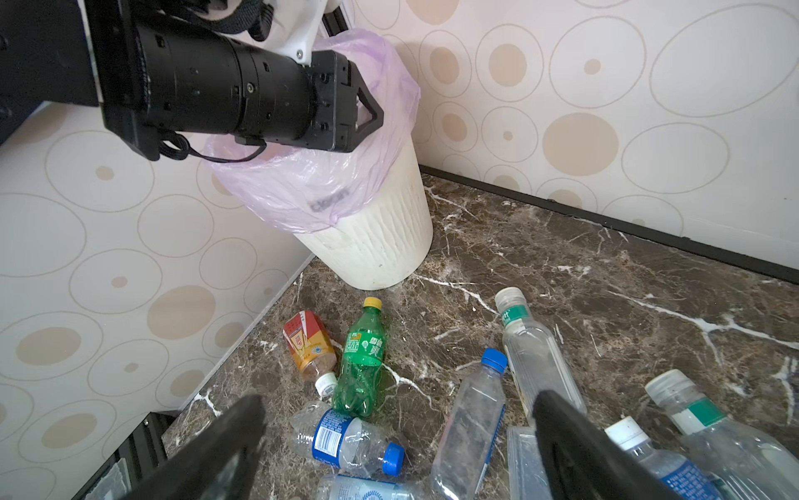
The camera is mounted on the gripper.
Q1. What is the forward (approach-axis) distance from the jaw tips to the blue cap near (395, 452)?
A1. Something like 13.7 centimeters.

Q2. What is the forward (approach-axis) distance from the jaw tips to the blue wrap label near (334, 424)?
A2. Something like 16.7 centimeters.

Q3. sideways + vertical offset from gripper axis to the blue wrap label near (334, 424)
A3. You'd move 8.1 centimeters to the left and 27.0 centimeters down.

